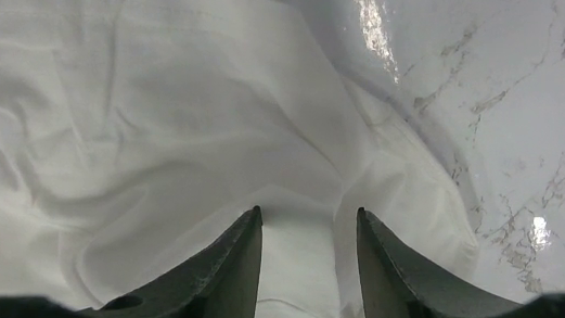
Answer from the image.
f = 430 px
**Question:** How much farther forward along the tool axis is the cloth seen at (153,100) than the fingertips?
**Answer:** Something like 38 millimeters.

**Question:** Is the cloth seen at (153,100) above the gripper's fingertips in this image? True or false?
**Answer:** True.

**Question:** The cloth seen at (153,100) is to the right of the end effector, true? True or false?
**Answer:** false

